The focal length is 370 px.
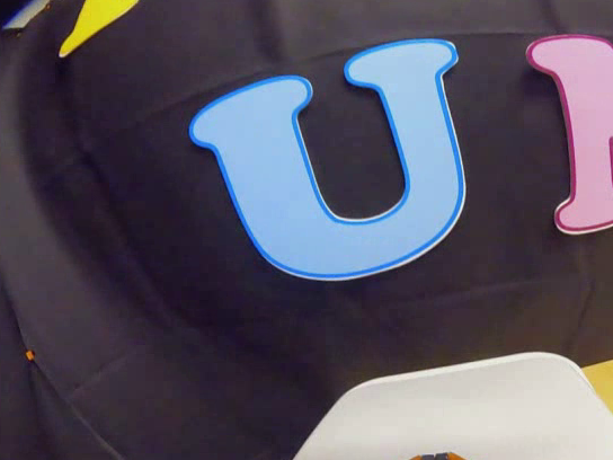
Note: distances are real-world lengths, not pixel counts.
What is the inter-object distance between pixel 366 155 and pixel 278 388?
458 millimetres

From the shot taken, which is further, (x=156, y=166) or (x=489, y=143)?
(x=156, y=166)

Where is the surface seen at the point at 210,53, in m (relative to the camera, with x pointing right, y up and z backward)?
(-0.152, 0.268, -0.424)

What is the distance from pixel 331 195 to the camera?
440 mm

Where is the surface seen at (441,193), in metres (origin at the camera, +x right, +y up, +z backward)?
(0.157, 0.053, -0.408)

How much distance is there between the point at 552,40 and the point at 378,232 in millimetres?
359

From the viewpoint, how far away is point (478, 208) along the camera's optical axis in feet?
1.330

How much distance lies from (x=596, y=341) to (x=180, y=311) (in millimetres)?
706

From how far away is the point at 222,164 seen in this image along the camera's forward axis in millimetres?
454

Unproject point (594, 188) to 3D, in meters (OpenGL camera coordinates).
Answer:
(0.350, 0.078, -0.348)

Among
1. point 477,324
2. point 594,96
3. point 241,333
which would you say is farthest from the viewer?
point 241,333

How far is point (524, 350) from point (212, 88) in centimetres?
64.4

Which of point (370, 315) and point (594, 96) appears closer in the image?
point (594, 96)

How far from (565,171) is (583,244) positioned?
0.122 m

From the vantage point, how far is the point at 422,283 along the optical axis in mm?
457

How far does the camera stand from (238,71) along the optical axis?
0.421 metres

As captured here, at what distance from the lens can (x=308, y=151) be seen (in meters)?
0.430

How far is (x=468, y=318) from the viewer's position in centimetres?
46.3

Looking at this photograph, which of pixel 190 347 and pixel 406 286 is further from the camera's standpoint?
pixel 190 347

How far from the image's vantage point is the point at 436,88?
372 mm

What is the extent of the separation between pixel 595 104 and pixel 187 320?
0.682m

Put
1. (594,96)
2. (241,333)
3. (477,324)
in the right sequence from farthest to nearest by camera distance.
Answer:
(241,333) → (477,324) → (594,96)

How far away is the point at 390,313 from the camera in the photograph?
0.485m
